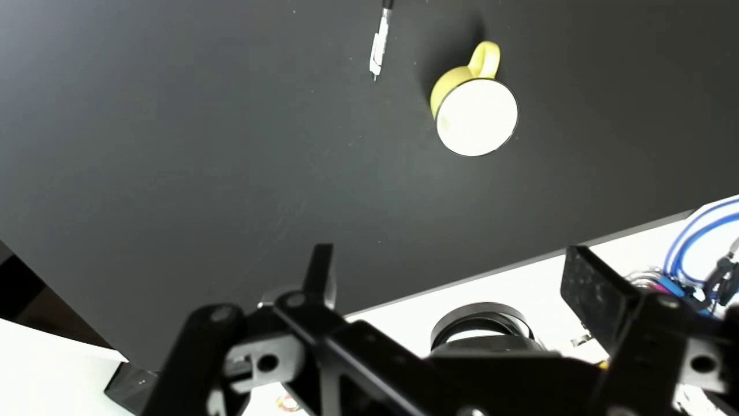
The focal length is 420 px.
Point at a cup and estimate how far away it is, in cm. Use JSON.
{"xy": [473, 101], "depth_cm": 47.4}
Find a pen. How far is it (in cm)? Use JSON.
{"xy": [381, 36], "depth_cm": 52.1}
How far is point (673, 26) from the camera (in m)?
0.523
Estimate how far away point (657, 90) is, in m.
0.564
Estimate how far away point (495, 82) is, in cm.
46.1
